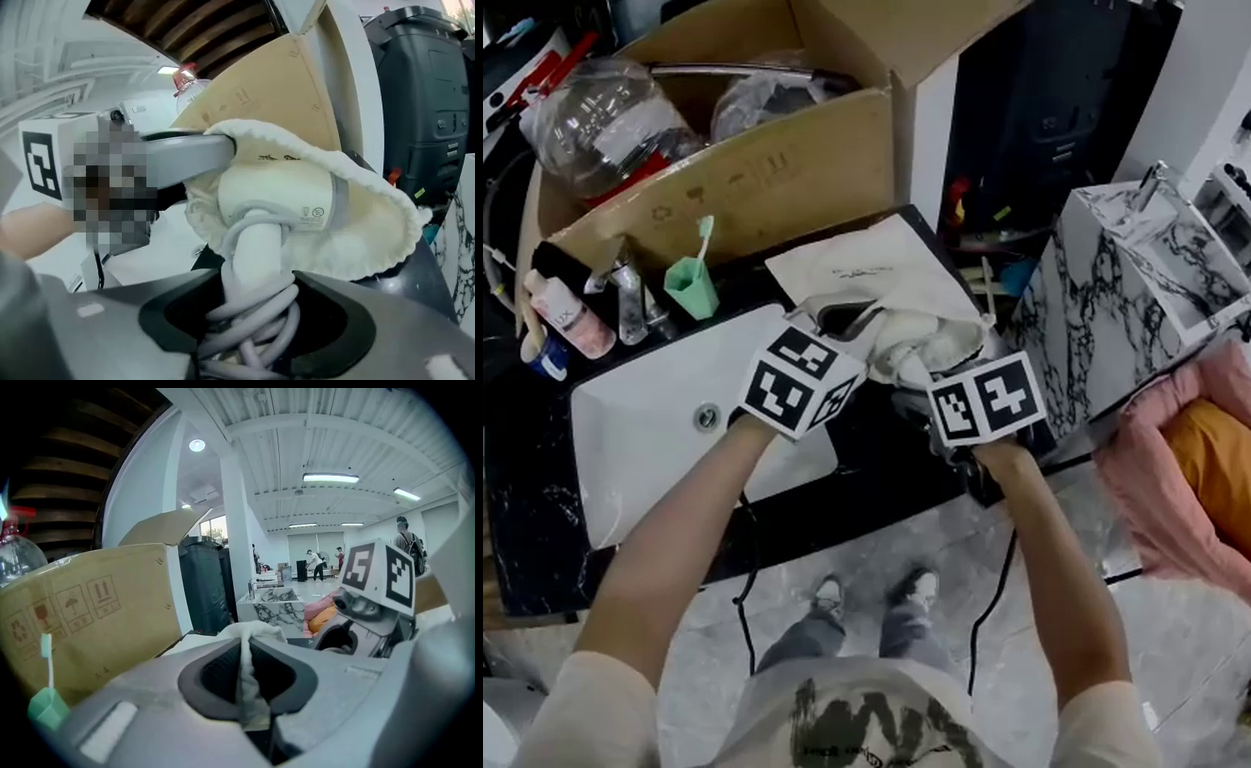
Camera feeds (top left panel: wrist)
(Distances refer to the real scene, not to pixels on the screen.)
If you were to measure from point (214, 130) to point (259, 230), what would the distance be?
8.8cm

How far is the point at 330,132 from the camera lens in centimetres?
28.9

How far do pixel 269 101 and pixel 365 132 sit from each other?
1.367 ft

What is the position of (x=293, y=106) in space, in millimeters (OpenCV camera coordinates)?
(120, -190, 282)

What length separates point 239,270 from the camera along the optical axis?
90 mm

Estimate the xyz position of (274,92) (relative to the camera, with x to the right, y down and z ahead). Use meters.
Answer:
(0.075, -0.215, 0.277)

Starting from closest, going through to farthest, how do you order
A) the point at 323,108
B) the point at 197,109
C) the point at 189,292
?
the point at 189,292 < the point at 323,108 < the point at 197,109

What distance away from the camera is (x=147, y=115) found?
2.588m

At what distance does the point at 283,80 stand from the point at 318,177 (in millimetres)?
262

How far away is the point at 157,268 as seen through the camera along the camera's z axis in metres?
0.408

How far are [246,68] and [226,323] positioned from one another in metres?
0.396

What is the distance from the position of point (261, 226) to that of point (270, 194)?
0.095 feet

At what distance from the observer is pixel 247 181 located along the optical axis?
0.123 m

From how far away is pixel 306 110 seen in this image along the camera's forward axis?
0.277m

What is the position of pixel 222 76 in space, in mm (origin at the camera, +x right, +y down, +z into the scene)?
(-41, -260, 286)

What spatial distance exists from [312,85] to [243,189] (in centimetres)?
28.9

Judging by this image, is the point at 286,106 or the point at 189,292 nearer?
the point at 189,292

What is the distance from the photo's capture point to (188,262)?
0.423 metres

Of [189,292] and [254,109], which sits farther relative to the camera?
[254,109]

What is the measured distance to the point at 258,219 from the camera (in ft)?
0.351

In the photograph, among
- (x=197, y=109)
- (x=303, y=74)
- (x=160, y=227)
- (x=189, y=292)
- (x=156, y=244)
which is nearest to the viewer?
(x=189, y=292)

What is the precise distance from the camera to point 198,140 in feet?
0.327

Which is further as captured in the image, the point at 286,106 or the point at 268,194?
the point at 286,106
